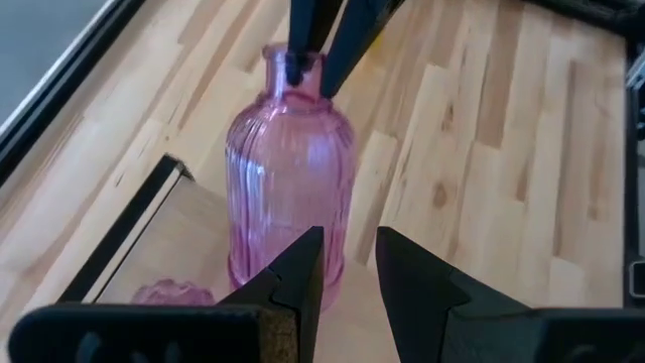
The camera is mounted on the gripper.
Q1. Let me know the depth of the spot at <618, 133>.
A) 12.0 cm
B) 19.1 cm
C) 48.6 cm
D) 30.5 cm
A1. C)

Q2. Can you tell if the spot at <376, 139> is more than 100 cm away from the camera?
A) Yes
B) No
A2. B)

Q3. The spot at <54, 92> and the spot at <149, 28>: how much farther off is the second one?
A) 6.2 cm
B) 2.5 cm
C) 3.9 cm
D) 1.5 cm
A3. A)

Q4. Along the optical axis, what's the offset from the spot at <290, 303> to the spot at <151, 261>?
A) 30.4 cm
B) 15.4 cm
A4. B)

